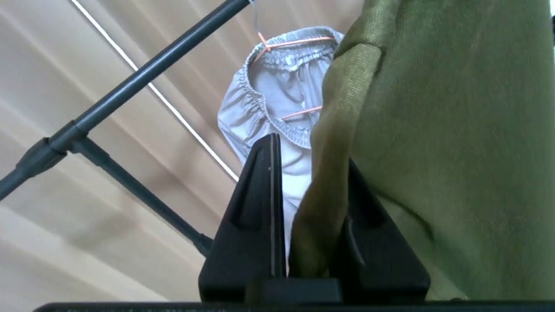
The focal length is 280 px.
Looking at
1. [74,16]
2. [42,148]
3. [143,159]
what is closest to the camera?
[42,148]

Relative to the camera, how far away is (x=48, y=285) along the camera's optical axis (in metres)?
0.668

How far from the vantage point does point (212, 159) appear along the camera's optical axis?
2.605 feet

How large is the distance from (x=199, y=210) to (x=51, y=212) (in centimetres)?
34.3

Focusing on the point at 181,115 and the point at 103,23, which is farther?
the point at 181,115

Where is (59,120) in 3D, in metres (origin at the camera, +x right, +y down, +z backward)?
(-0.458, -0.074, -0.593)

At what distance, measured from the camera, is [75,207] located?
0.649 m

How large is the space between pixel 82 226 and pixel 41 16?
0.456 metres

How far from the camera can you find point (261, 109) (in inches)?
20.37

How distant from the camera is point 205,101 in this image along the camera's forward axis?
73.1cm

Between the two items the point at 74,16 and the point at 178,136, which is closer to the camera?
the point at 74,16

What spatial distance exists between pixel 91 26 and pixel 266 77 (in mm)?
398

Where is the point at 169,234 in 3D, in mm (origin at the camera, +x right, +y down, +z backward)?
(-293, 220, -782)

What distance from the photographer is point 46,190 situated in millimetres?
613

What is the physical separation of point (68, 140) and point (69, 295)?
0.565m

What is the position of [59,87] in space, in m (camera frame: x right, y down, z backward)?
(-0.437, -0.139, -0.566)

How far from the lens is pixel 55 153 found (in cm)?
36.9

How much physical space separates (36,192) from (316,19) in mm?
809

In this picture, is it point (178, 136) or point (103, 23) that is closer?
point (103, 23)

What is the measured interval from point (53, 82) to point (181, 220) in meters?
0.393

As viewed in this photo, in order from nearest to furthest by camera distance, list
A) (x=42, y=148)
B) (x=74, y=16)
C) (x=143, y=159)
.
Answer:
1. (x=42, y=148)
2. (x=74, y=16)
3. (x=143, y=159)

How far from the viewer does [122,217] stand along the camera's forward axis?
2.318 ft

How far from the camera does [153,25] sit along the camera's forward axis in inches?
24.32
